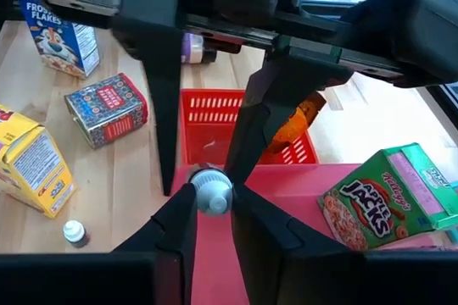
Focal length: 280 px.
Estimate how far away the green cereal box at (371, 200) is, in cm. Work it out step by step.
Actual span: about 12.6 cm
Edges: (323, 214), (446, 180)
Span in the image = sqrt((446 - 323)^2 + (214 - 180)^2) = 128 px
Distance = focal length * actual span / span in the image = 280 * 12.6 / 128 = 27.6 cm
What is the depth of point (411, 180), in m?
0.225
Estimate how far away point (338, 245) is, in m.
0.063
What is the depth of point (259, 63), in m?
0.471
